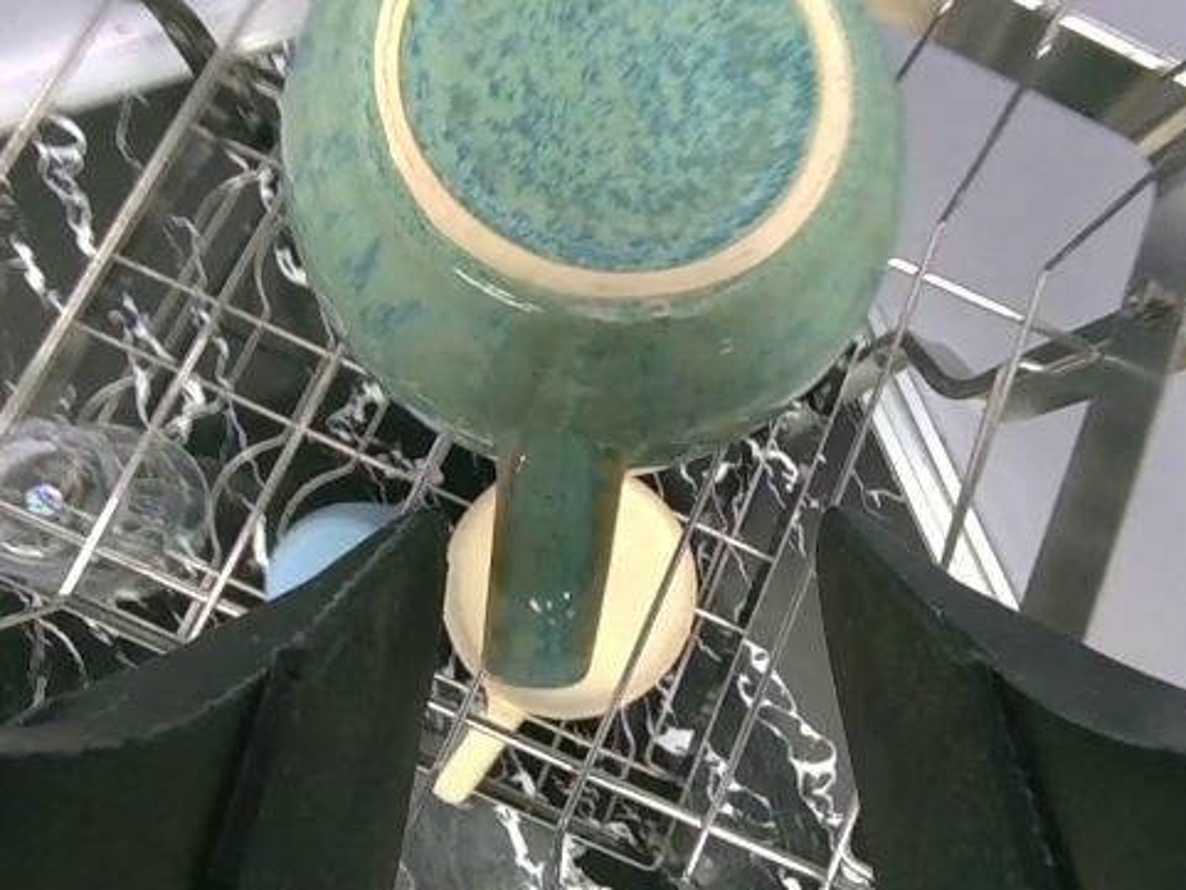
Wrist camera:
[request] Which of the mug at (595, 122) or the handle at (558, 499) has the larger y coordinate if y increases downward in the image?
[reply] the handle
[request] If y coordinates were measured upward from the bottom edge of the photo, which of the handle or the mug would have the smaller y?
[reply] the handle
